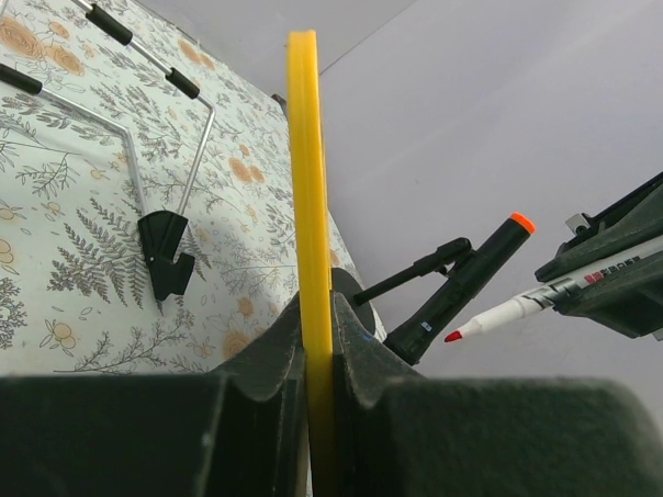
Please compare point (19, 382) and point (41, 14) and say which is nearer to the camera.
point (19, 382)
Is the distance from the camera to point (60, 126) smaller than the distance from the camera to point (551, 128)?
yes
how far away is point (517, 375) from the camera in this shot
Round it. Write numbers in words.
twenty-six inches
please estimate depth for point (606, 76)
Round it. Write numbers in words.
twenty-five inches
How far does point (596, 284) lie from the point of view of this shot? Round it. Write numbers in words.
seven inches
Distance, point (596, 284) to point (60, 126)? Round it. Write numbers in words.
fifteen inches
